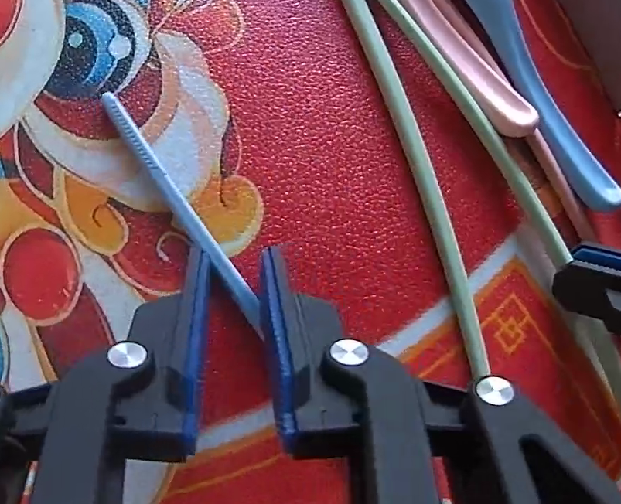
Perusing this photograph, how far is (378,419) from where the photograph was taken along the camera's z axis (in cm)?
7.2

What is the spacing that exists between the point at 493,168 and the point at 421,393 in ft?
0.34

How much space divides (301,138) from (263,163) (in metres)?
0.01

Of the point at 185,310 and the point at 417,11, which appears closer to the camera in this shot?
the point at 185,310

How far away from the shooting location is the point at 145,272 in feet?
0.42

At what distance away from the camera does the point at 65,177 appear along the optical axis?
0.12m

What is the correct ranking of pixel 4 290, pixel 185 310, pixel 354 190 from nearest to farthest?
pixel 185 310 → pixel 4 290 → pixel 354 190

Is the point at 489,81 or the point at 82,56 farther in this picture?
the point at 489,81

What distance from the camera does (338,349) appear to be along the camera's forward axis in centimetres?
8.7

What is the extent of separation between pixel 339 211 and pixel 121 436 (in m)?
0.09

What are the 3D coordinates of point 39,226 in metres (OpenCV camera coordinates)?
(-0.077, -0.005, 0.121)

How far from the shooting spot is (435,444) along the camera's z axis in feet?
0.26

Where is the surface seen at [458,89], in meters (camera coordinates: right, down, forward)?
(0.052, -0.053, 0.151)

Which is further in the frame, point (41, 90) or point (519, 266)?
point (519, 266)

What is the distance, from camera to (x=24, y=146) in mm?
122

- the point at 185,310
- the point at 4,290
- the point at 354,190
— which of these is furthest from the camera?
the point at 354,190

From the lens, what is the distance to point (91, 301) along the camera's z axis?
0.12 meters

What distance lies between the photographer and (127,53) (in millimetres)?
134

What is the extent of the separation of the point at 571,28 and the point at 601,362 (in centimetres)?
14.8

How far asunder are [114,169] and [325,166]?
0.06 meters

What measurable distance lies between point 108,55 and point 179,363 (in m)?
0.10

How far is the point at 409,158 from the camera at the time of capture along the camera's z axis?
15.0cm

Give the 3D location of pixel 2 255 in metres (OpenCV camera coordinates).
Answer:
(-0.088, 0.005, 0.118)
